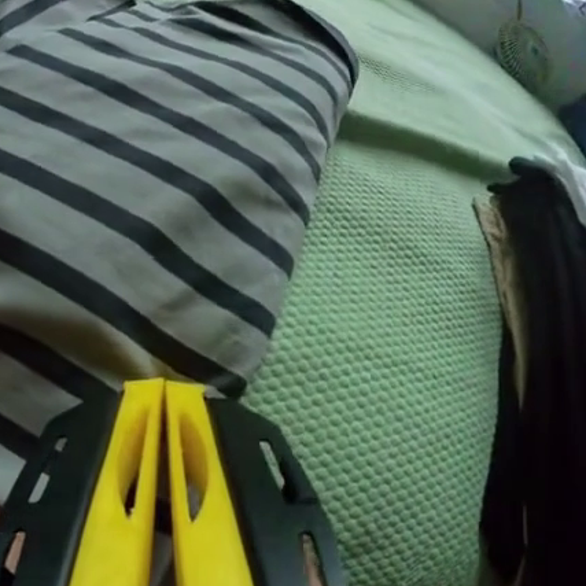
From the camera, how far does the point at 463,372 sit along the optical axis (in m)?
0.222

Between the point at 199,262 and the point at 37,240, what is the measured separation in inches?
2.29

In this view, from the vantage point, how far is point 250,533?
0.211ft

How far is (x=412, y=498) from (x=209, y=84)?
217mm

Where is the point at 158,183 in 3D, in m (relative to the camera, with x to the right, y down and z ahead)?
(-0.047, -0.043, 0.137)

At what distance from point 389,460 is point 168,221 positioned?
0.141m

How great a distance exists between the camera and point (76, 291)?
0.357 ft

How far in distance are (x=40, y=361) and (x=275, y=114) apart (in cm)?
15.8

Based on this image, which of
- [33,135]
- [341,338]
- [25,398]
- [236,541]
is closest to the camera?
[236,541]

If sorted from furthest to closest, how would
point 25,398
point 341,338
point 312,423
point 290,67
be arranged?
1. point 290,67
2. point 341,338
3. point 312,423
4. point 25,398

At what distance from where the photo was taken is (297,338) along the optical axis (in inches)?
6.94

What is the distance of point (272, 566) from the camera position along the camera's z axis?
0.058 meters

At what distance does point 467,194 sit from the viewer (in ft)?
1.073

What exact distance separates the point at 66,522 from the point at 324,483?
120 millimetres

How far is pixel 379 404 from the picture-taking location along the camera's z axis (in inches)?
7.13

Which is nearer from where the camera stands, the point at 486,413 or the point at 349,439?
the point at 349,439

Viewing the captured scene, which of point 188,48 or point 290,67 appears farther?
point 290,67

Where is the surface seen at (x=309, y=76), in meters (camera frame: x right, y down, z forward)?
(0.017, -0.129, 0.223)

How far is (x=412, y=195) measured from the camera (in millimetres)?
281

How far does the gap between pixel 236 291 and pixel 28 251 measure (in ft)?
0.257

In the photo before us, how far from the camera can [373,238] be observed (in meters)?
0.240

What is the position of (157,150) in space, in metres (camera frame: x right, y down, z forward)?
(-0.049, -0.058, 0.144)

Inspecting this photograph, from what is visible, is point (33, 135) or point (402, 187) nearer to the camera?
point (33, 135)
